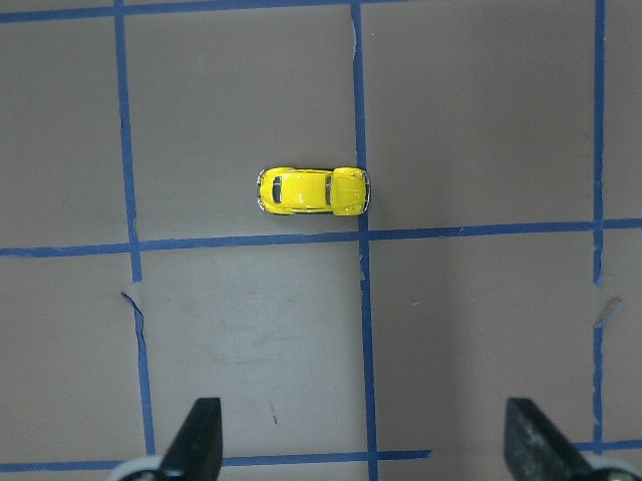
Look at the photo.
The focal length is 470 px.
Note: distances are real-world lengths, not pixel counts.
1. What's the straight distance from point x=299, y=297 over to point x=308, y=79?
224mm
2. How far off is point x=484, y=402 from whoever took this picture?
495mm
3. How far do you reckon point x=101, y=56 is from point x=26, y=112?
98mm
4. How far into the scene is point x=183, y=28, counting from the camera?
470mm
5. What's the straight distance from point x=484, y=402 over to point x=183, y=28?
498mm
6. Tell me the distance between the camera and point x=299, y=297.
490mm
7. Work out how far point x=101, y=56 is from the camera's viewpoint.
474mm
